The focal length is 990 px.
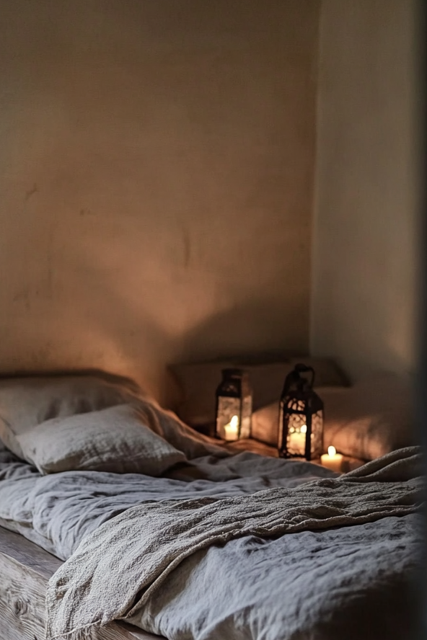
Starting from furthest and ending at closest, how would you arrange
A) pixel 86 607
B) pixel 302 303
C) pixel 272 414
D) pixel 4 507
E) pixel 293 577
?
pixel 302 303, pixel 272 414, pixel 4 507, pixel 86 607, pixel 293 577

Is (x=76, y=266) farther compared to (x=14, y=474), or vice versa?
(x=76, y=266)

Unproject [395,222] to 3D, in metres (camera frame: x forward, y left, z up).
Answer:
(3.88, -0.70, 0.38)

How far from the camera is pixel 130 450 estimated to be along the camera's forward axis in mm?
2957

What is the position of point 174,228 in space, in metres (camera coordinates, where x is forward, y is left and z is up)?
(3.86, 0.15, 0.36)

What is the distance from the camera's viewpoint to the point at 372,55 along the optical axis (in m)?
3.96

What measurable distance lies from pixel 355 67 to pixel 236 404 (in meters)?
1.47

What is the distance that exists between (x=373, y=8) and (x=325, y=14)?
0.29 metres

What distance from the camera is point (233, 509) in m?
2.23

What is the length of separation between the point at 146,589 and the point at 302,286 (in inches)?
94.4

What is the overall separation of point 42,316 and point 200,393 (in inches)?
26.2

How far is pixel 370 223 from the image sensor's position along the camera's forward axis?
399 cm

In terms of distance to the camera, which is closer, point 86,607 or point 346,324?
point 86,607

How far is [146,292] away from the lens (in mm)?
3801

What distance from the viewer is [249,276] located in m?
4.08

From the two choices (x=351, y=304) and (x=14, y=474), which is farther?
(x=351, y=304)

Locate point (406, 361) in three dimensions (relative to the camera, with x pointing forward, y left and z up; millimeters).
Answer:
(3831, -743, -161)

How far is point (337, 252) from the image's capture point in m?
4.15

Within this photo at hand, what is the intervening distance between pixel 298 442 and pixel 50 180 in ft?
4.21

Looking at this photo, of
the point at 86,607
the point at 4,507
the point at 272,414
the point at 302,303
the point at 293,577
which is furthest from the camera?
the point at 302,303

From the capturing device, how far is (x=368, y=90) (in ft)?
13.1

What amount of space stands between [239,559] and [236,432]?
1665 millimetres

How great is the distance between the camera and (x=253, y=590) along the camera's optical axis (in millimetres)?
1800
